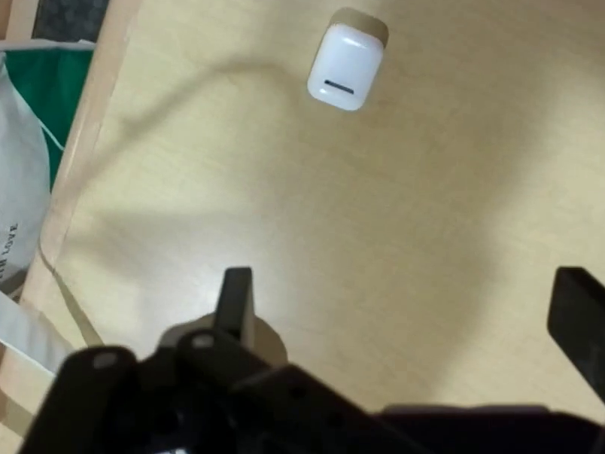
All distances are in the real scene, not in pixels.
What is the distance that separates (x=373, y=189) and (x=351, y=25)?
122mm

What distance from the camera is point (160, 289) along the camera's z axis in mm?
477

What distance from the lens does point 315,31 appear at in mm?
388

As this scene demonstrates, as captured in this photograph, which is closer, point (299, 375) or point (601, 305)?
point (299, 375)

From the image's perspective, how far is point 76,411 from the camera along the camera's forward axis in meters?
0.09

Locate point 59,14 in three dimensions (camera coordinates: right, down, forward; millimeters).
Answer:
(-294, -257, 672)

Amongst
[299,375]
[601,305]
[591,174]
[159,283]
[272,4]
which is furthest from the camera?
[159,283]

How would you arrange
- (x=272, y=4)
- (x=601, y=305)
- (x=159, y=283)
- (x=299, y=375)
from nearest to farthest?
(x=299, y=375), (x=601, y=305), (x=272, y=4), (x=159, y=283)

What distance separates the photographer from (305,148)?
1.381 feet

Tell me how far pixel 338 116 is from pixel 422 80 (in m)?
0.07

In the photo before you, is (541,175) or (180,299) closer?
(541,175)

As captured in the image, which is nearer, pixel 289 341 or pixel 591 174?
pixel 591 174

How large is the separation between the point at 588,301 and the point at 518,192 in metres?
0.31

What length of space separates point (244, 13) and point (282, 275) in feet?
0.68

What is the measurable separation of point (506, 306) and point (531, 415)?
39.7 centimetres

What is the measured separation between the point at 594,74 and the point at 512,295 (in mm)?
183

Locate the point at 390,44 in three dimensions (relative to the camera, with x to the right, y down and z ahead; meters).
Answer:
(0.062, -0.128, 0.390)

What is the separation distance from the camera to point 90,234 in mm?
459

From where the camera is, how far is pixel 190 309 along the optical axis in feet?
1.59

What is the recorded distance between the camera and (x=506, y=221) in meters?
0.44

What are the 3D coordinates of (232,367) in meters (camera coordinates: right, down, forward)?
(-0.013, 0.027, 0.106)

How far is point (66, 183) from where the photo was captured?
44.3cm

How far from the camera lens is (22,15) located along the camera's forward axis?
681mm
